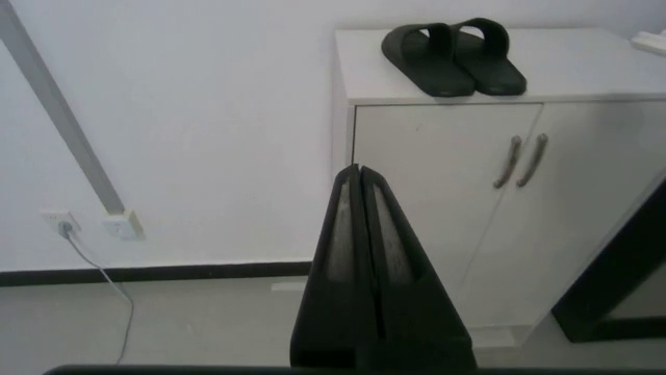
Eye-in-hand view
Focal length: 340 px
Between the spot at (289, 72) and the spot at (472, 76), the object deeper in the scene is the spot at (289, 72).
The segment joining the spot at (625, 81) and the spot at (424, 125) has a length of 264 mm.
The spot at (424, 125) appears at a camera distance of 386 mm.
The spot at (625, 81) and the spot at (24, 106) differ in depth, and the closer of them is the spot at (625, 81).
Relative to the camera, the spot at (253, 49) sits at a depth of 562 mm.
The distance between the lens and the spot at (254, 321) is 853 mm.
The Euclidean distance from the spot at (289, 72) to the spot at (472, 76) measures 319 mm.
